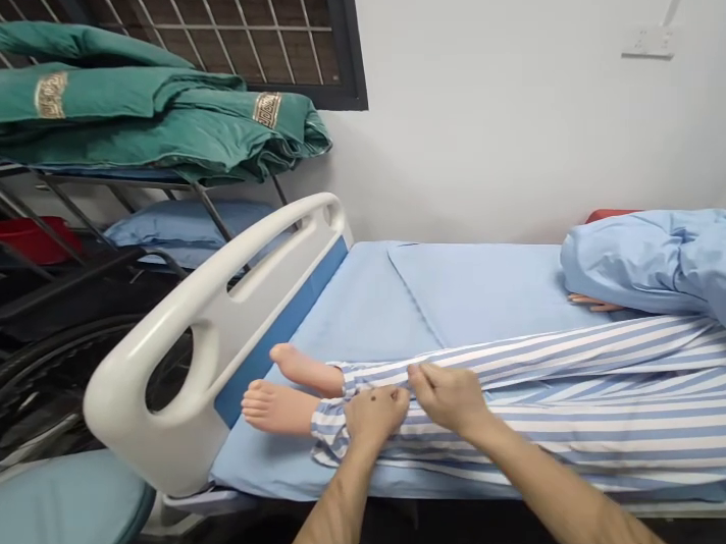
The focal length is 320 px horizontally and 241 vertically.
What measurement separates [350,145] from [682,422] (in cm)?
148.2

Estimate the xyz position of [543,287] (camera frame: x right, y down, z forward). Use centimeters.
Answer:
(50.6, 5.3, 79.9)

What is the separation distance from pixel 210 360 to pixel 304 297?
292 mm

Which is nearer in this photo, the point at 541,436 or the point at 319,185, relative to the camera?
the point at 541,436

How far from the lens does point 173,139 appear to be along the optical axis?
3.215 feet

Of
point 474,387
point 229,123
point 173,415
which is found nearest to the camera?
point 474,387

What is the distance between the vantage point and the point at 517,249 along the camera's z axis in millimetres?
1024

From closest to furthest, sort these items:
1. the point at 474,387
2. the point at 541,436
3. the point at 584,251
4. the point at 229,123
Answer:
the point at 474,387 → the point at 541,436 → the point at 584,251 → the point at 229,123

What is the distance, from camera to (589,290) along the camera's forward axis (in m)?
0.684

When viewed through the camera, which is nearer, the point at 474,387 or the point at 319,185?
the point at 474,387

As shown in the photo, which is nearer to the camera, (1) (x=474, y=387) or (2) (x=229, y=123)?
(1) (x=474, y=387)

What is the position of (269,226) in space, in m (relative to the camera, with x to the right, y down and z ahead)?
(-0.166, -0.111, 0.692)

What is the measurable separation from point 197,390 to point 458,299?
0.564 m

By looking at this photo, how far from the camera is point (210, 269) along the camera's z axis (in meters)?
0.547

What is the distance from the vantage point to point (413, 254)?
1.041 metres

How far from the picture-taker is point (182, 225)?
1473mm

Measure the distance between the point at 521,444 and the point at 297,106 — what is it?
1359 millimetres

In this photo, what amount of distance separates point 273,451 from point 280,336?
0.270 m

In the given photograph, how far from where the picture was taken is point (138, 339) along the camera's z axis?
44.5cm

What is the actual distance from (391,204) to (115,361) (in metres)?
1.244

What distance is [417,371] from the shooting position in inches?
13.61

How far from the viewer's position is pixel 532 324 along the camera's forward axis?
68.1 centimetres

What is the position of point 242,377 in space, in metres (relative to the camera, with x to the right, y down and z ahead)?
(-0.188, 0.232, 0.580)
